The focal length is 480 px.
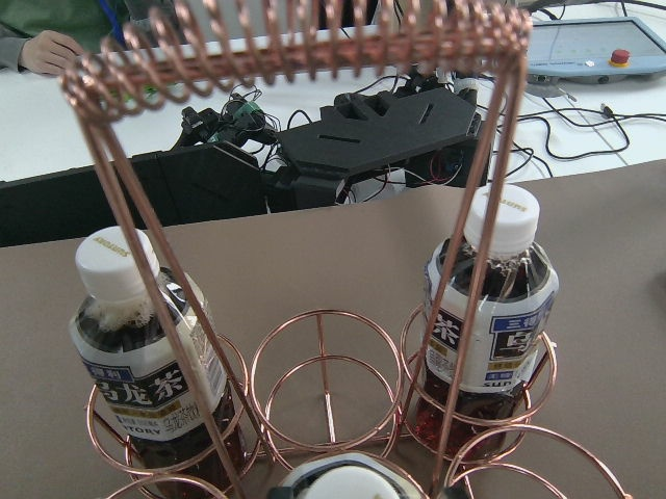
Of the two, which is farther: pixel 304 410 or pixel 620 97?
pixel 620 97

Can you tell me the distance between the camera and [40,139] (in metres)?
0.832

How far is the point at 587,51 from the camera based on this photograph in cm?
91.0

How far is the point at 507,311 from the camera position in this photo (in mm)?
221

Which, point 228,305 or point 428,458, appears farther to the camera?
point 228,305

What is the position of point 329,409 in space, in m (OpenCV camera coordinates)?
(-0.003, 0.121, 0.373)

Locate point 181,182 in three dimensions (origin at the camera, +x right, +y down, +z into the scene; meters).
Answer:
(-0.174, -0.080, 0.556)

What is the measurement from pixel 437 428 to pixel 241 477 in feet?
0.454

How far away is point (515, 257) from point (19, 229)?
540 millimetres

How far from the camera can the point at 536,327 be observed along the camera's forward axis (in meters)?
0.232

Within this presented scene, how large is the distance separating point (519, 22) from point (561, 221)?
1.482ft

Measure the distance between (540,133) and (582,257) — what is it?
1.275ft

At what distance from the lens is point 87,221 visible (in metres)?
0.558

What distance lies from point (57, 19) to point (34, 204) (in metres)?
0.784

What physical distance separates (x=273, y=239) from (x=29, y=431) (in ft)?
0.864

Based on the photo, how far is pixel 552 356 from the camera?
0.274 meters

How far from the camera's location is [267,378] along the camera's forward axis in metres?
0.396

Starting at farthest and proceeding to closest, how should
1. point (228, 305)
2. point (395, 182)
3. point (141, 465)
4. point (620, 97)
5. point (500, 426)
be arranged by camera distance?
point (620, 97) → point (395, 182) → point (228, 305) → point (141, 465) → point (500, 426)

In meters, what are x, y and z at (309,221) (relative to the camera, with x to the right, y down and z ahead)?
(-0.026, -0.032, 0.516)

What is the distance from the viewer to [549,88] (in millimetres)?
878

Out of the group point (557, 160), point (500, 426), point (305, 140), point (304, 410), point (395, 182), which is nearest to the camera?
point (500, 426)

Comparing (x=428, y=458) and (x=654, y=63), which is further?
(x=654, y=63)

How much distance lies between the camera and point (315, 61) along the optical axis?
0.096 m
